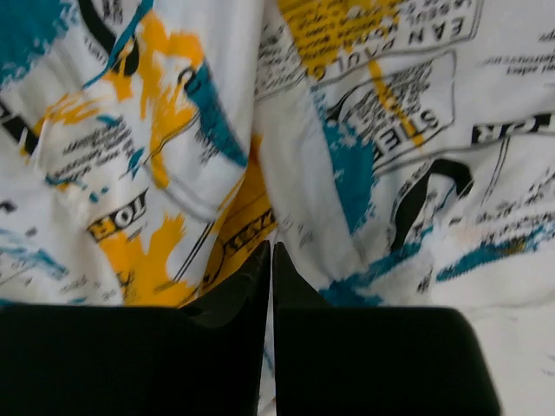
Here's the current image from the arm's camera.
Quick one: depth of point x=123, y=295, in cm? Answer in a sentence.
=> The camera sees point x=123, y=295 at a depth of 16.2 cm.
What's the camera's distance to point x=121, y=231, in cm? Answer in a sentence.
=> Point x=121, y=231 is at a depth of 15.8 cm.
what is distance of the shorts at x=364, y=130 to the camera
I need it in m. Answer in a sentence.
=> The z-distance from the camera to the shorts at x=364, y=130 is 0.168 m.
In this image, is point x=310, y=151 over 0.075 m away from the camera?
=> Yes
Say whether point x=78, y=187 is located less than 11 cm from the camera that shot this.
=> No
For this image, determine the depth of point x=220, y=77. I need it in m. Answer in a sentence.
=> In this image, the depth of point x=220, y=77 is roughly 0.139 m.
